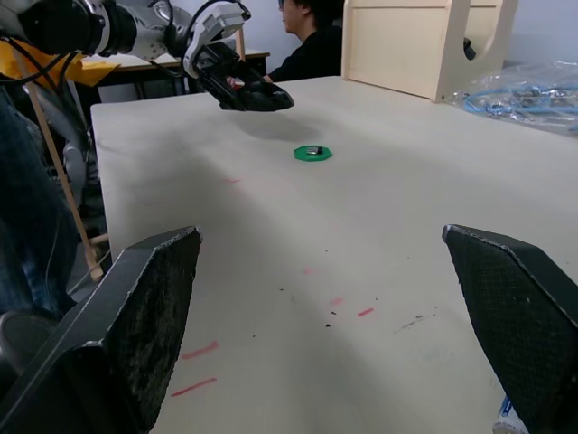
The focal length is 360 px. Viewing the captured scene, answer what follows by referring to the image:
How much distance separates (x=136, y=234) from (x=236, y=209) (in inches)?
3.53

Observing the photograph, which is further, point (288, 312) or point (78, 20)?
point (78, 20)

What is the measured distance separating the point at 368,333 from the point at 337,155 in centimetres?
28.8

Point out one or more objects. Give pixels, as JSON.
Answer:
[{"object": "person", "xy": [312, 37]}]

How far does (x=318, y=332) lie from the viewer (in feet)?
0.680

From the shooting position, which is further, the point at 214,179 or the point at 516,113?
the point at 516,113

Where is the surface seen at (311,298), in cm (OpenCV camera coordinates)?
(1.5, 5.5, 23.2)

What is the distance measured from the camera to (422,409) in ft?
0.534

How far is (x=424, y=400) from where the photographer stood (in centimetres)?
16.6

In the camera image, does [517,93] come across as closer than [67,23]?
No

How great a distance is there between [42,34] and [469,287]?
1.418ft

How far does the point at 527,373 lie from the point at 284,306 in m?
0.170

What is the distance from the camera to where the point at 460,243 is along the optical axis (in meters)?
0.093

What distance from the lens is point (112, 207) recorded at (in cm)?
34.8

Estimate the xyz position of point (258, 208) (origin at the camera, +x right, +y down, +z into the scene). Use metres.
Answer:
(-0.028, -0.006, 0.336)

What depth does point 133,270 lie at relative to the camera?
0.220 ft

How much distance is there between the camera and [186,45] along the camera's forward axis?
0.457m

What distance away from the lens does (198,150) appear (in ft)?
1.557
